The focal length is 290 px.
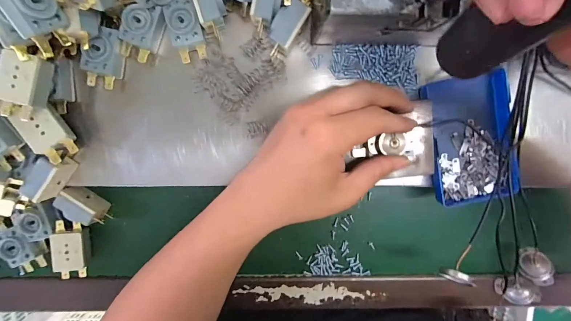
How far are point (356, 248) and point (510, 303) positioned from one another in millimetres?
169

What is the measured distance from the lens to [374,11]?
180 millimetres

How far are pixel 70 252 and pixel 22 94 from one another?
15.3 centimetres

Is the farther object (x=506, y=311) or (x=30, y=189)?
(x=506, y=311)

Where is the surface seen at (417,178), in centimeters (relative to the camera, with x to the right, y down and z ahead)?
(12.6, 1.7, 27.6)

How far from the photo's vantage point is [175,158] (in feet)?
0.859

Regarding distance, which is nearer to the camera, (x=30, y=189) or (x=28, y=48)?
(x=28, y=48)

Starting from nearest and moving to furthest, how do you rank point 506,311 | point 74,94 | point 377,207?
point 74,94, point 377,207, point 506,311

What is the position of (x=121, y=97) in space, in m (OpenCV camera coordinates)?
(-0.147, -0.057, 0.261)

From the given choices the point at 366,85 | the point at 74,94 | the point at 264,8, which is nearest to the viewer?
the point at 366,85

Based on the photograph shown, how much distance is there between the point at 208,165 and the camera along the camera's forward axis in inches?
10.35

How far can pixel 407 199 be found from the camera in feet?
0.988

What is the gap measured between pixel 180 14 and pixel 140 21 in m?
0.033

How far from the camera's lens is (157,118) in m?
0.259

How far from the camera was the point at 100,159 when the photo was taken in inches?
10.36

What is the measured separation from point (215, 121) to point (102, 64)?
9.8 cm

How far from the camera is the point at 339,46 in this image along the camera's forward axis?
10.06 inches

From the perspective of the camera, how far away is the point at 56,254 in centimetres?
27.1

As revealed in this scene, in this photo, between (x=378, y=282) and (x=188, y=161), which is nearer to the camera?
(x=188, y=161)

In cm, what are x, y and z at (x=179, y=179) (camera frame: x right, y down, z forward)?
(-9.6, 1.7, 26.4)

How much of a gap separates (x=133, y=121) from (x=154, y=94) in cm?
3.0

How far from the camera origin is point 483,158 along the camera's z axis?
266mm

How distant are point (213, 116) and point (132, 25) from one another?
0.093 m
